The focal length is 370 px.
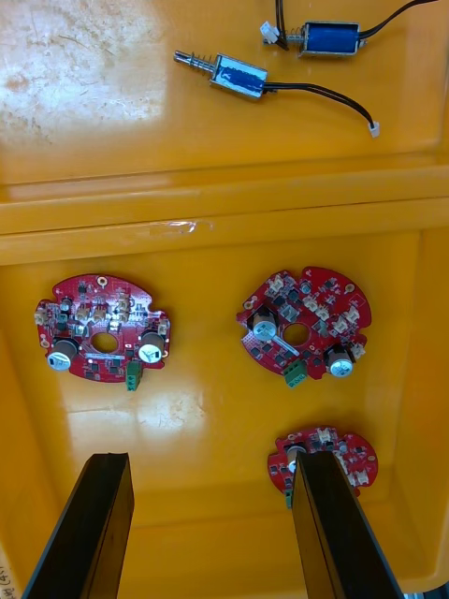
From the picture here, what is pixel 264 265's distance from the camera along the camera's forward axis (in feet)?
0.829

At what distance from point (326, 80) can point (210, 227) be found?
12.3cm

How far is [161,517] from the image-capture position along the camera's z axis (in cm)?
33.3

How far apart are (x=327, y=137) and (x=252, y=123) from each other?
4.8 cm

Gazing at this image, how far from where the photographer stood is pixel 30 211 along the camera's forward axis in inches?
6.79

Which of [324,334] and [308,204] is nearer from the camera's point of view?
[308,204]

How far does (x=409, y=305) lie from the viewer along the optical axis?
0.269 m

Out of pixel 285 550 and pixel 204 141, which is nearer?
pixel 204 141

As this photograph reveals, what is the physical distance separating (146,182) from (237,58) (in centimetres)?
9.3

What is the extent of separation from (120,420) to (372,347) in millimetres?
206

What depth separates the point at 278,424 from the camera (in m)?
0.301

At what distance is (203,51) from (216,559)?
0.382 m

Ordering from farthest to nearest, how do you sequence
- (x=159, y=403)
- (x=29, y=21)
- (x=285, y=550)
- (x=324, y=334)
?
(x=285, y=550) → (x=159, y=403) → (x=324, y=334) → (x=29, y=21)

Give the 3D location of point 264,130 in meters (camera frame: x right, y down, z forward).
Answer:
(0.030, -0.098, 0.225)

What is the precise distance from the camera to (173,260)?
0.249 metres

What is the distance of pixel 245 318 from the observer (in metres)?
0.260

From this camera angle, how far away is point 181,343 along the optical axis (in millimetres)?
271

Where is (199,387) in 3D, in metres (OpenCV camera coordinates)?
(-0.012, 0.076, 0.286)

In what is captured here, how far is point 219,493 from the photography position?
1.069 ft

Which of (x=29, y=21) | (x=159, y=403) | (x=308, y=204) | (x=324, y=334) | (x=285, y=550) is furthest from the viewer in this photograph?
(x=285, y=550)

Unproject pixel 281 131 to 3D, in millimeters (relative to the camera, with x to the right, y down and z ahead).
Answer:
(40, -98, 226)

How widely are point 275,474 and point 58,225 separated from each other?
0.882 ft
